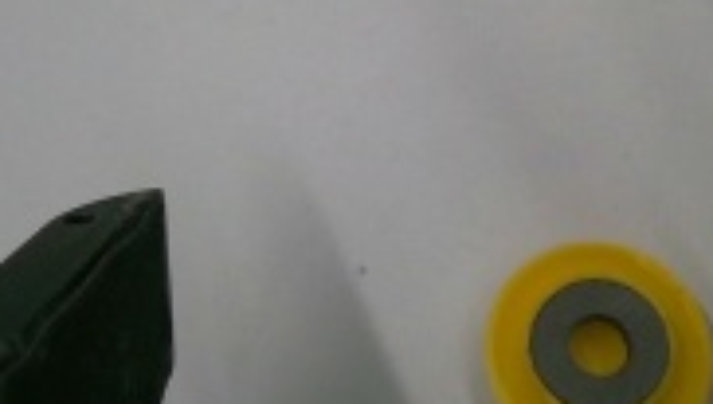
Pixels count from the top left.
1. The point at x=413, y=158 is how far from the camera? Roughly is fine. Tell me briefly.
The distance from the camera to the point at x=413, y=158 is 13cm.
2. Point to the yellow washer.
x=601, y=351
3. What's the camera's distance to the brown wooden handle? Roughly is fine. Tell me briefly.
There isn't a brown wooden handle in this view.
